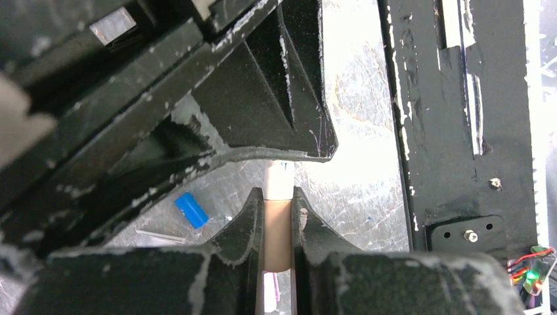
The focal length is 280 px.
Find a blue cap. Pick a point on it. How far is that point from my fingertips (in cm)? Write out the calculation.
Where the fingertips would meet: at (279, 193), depth ~ 14.9 cm
Blue cap: at (186, 203), depth ~ 24.1 cm
Ahead = object depth - fingertip depth = 24.1 - 14.9 = 9.2 cm
Right of the fingertips ~ -8.0 cm
Down from the fingertips ~ 2.0 cm
Straight-line distance = sqrt(ahead**2 + right**2 + down**2) = sqrt(9.2**2 + (-8.0)**2 + 2.0**2) = 12.4 cm
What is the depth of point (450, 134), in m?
0.252
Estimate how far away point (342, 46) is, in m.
0.240
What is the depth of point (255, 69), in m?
0.086
